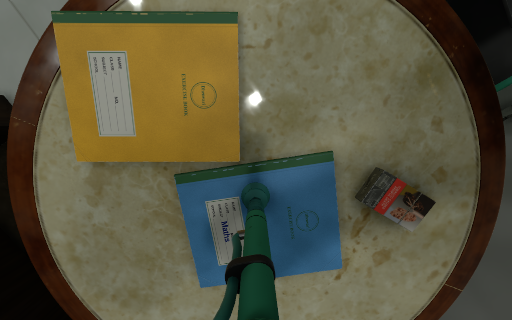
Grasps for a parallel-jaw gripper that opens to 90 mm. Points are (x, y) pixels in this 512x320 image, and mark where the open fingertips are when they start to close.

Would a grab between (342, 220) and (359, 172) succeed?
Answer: No

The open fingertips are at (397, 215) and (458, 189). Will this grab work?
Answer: No

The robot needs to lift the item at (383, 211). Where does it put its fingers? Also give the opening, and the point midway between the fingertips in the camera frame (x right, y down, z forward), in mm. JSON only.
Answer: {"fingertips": [[374, 220], [409, 174]], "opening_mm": 66, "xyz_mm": [161, 45, 237]}

